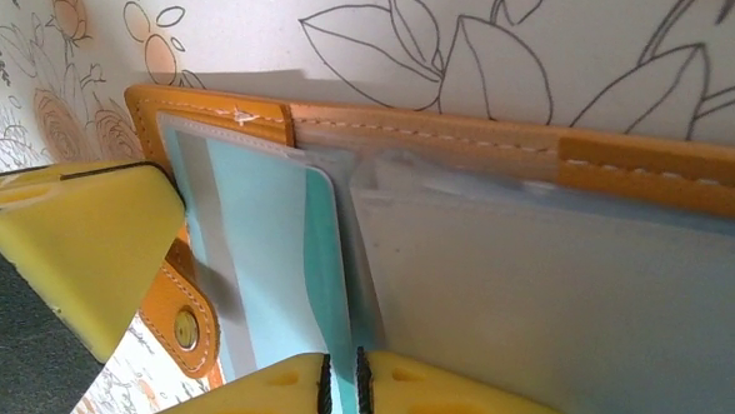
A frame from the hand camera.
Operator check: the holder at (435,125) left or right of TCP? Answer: right
